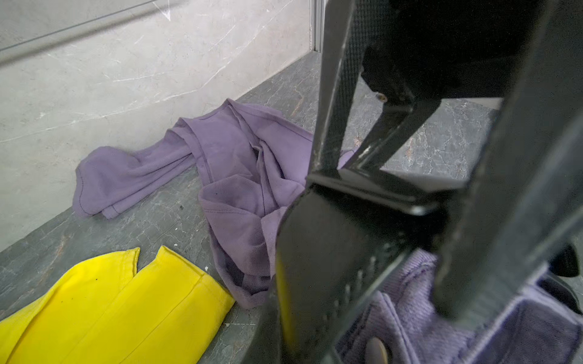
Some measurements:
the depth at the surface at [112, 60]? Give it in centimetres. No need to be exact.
36 centimetres

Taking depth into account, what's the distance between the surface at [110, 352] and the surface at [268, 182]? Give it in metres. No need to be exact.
0.29 metres

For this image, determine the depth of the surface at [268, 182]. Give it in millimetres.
365 millimetres

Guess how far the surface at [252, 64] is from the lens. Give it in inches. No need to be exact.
22 inches

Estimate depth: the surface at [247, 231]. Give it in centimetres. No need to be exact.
31 centimetres

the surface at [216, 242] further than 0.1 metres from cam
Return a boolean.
true

